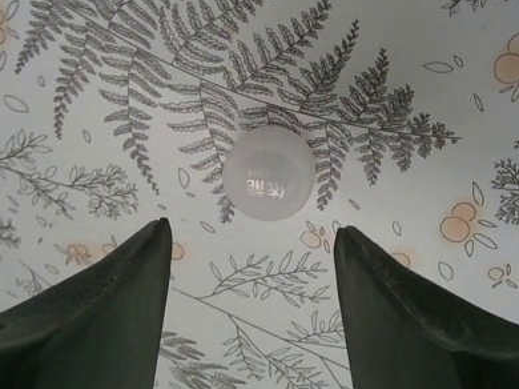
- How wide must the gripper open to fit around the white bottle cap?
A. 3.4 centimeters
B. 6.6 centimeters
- A
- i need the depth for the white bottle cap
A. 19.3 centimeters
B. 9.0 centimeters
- A
